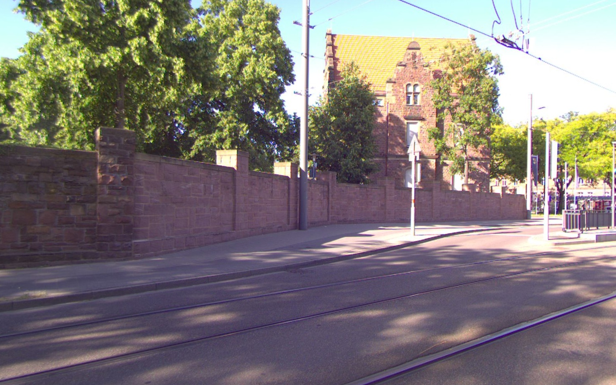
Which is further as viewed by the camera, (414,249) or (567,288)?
(414,249)

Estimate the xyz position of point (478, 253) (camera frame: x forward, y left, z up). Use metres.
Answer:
(11.74, -4.89, -1.68)

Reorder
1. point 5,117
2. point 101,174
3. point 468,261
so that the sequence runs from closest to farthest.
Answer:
point 101,174 < point 468,261 < point 5,117

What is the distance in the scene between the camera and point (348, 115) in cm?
2625

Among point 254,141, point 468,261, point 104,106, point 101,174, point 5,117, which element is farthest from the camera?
point 254,141

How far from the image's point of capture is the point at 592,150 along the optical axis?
47982 mm

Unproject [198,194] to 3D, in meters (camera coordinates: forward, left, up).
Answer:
(11.33, 3.02, -0.05)

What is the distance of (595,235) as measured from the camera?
17.2 meters

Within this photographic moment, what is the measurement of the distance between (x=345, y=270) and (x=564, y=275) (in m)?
4.47

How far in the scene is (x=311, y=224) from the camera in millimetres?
18211

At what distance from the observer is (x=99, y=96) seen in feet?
57.9

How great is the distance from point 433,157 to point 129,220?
39263 mm

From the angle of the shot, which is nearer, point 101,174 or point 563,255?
point 101,174

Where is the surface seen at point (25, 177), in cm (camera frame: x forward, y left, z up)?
(811, 558, 28)

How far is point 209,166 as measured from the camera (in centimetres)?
1182

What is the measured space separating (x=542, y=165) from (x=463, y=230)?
5334mm

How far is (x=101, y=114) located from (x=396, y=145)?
30917 millimetres

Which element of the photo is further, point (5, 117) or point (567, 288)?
point (5, 117)

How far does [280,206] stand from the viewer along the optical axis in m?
16.2

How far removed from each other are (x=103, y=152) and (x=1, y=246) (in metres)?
2.54

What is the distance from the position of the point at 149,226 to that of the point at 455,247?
907 centimetres

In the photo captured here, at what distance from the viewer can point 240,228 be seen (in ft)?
43.5

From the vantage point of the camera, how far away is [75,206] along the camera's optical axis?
336 inches
